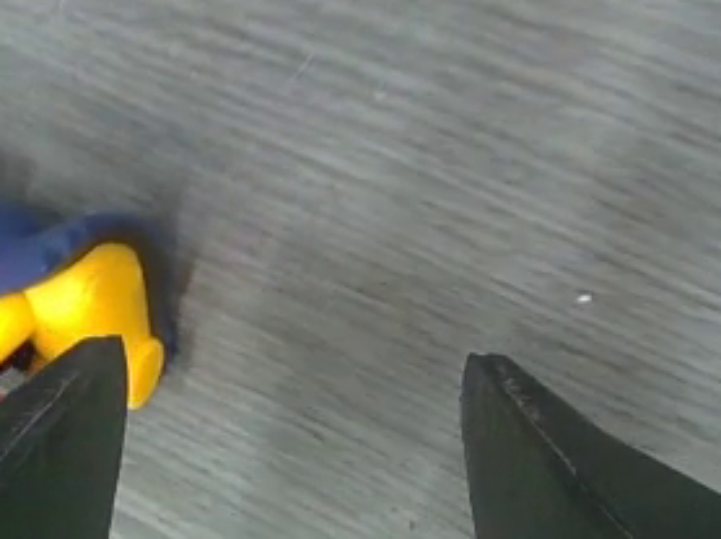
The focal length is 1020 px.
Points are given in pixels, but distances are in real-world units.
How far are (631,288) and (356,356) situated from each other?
52mm

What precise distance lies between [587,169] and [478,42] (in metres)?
0.030

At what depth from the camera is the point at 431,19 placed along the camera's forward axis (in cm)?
18.5

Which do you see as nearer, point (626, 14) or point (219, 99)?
point (626, 14)

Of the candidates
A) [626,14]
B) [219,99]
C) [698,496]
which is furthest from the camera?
[219,99]

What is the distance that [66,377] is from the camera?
12.4cm

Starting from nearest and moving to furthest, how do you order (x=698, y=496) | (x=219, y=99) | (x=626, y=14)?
(x=698, y=496) → (x=626, y=14) → (x=219, y=99)

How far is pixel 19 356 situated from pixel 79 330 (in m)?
0.014

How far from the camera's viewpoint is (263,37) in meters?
0.195

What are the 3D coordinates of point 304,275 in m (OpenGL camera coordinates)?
(-0.011, -0.001, -0.195)

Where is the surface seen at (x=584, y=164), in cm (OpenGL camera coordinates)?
(3.9, 1.8, -17.8)

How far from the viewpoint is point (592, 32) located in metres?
0.177

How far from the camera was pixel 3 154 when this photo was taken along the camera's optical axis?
8.44 inches

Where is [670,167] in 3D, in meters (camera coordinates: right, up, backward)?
(0.052, 0.017, -0.174)

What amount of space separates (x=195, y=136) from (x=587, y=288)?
0.081 meters

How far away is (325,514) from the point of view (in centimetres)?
19.7

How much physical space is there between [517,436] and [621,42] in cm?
8.9

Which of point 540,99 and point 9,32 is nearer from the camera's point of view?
point 540,99

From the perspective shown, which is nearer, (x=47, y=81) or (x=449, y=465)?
(x=449, y=465)

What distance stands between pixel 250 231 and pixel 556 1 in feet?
0.233

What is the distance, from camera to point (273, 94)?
0.195 m

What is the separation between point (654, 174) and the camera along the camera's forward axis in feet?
0.574

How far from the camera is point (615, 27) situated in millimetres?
175
